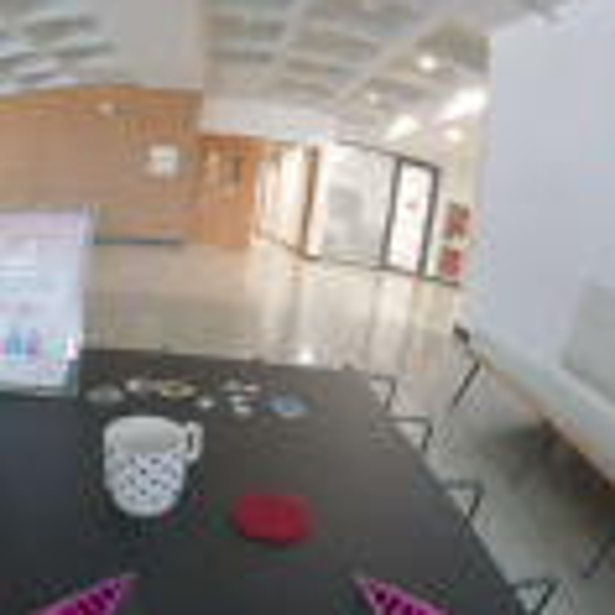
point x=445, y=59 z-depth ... 4503 millimetres.
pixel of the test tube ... Not in the image.
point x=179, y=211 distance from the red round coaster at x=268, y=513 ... 7297 millimetres.
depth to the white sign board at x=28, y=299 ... 666 millimetres.
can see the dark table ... True.
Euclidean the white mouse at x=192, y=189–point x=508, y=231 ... Not in view.
